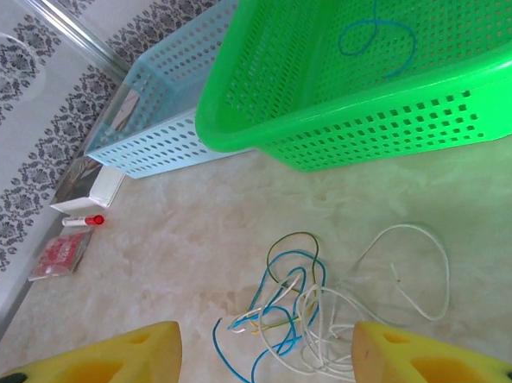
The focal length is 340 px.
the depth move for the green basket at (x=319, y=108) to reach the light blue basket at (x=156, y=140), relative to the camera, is farther
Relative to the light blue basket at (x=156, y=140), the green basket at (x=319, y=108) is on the right in the image.
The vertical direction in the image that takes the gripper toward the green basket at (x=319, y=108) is up.
